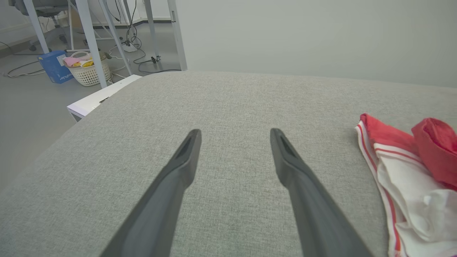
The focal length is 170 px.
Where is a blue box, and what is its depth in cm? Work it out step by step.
Position in the image: (51, 59)
Edge pixels: (50, 52), (60, 83)
Apparent size = √((60 − 50)² + (83 − 52)²) = 33 px
Real size ≈ 22.5 cm
Depth = focal length × real size ÷ apparent size = 170 × 22.5 ÷ 33 = 115.9 cm
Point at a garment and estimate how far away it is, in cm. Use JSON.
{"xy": [419, 202], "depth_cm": 14.9}
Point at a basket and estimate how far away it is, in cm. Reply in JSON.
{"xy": [84, 74], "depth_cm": 116.1}
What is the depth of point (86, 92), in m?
1.185
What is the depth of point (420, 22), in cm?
44.2
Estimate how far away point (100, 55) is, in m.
1.233
